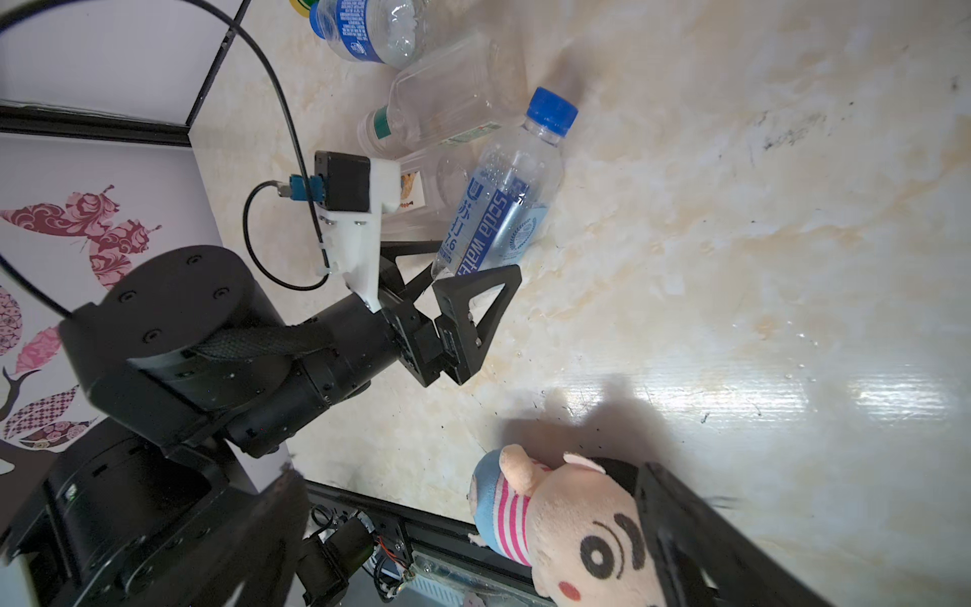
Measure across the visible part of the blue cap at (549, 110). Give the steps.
Physical span ~ 3.0 cm
Edge pixels: (531, 99), (572, 124)
Span in pixels = sqrt((572 - 531)**2 + (124 - 99)**2) = 48 px
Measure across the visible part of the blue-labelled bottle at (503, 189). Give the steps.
Physical span ~ 6.1 cm
Edge pixels: (472, 175), (547, 209)
Span in pixels = sqrt((547 - 472)**2 + (209 - 175)**2) = 82 px
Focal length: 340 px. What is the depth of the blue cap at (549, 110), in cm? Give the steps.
Distance from the camera = focal length * physical span / span in pixels = 340 * 3.0 / 48 = 21.2 cm
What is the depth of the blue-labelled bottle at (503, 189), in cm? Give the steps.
Distance from the camera = focal length * physical span / span in pixels = 340 * 6.1 / 82 = 25.3 cm
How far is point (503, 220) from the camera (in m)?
0.24
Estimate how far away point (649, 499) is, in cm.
9.0
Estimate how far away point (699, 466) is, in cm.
25.2
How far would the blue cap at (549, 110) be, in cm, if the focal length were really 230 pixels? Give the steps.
Distance from the camera = focal length * physical span / span in pixels = 230 * 3.0 / 48 = 14.4 cm
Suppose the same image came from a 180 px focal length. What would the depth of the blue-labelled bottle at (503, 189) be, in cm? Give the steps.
Distance from the camera = focal length * physical span / span in pixels = 180 * 6.1 / 82 = 13.4 cm
